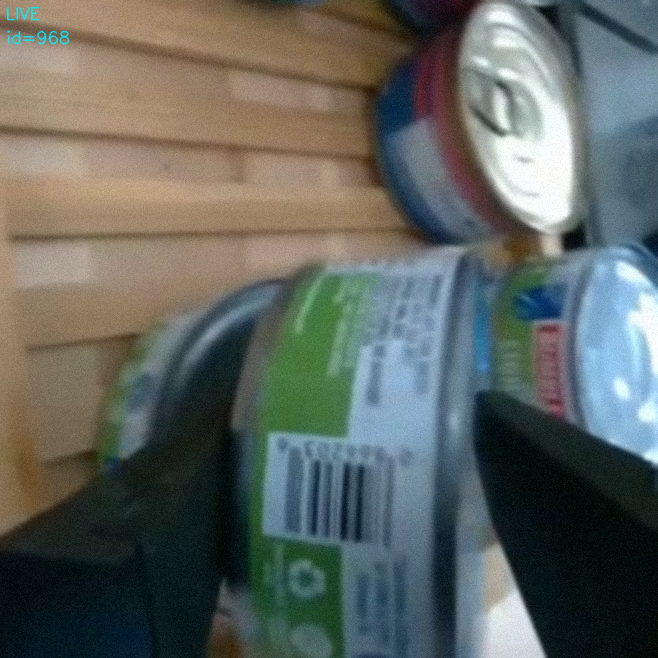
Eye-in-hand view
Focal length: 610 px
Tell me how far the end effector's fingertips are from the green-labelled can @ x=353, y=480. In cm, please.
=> About 2.5 cm
